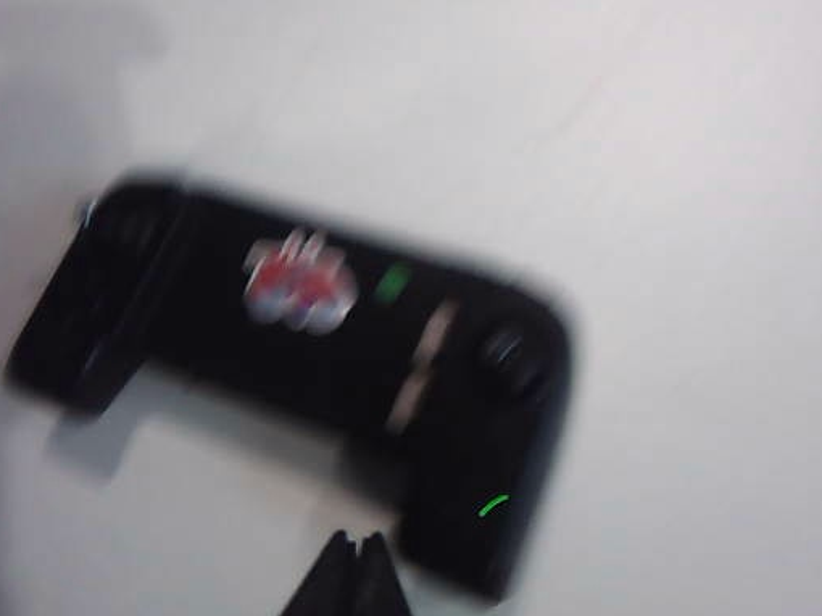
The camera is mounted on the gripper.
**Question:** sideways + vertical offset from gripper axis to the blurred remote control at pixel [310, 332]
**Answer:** 4.0 cm to the left, 8.2 cm down.

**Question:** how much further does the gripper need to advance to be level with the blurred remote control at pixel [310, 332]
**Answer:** Approximately 16.4 cm.

